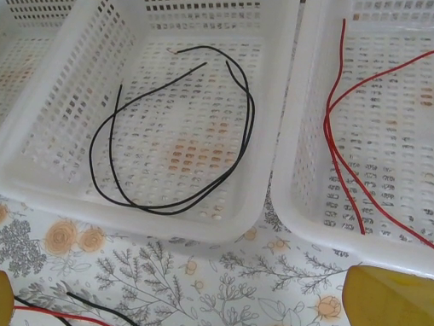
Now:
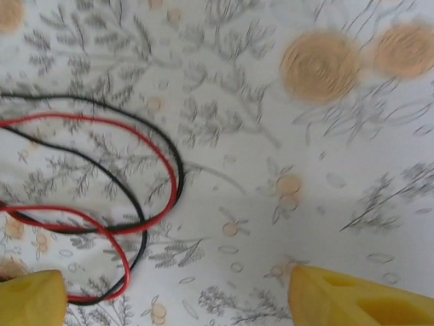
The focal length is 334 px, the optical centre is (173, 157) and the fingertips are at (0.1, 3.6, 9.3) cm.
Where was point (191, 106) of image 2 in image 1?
out of view
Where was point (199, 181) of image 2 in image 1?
out of view
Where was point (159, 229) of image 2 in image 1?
out of view
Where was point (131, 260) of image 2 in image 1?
out of view
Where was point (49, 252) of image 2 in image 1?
out of view
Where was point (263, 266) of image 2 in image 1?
out of view
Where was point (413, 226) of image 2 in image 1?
out of view
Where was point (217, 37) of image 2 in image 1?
[222, 308]
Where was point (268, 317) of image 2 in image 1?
out of view
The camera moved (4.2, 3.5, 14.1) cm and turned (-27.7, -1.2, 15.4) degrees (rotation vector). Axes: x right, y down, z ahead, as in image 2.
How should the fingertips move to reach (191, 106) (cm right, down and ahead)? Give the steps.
Match in image 1: out of view, so can't triangulate
Depth ≈ 20.2 cm
Right of the camera = (x - centre x) × depth / focal length = (191 - 173) × 20.2 / 334 = 1.1 cm
Down from the camera = (y - centre y) × depth / focal length = (106 - 157) × 20.2 / 334 = -3.1 cm
Offset = (right, down, depth) - fingertips = (1.1, -3.1, 20.2) - (0.1, 3.6, 9.3) = (1.0, -6.7, 10.9) cm
If I closed now, would that point be between the fingertips? no
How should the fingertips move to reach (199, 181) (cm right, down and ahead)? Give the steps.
Match in image 1: out of view, so can't triangulate
Depth ≈ 20.2 cm
Right of the camera = (x - centre x) × depth / focal length = (199 - 173) × 20.2 / 334 = 1.6 cm
Down from the camera = (y - centre y) × depth / focal length = (181 - 157) × 20.2 / 334 = 1.5 cm
Offset = (right, down, depth) - fingertips = (1.6, 1.5, 20.2) - (0.1, 3.6, 9.3) = (1.5, -2.1, 10.9) cm
If I closed now, would that point be between the fingertips? no
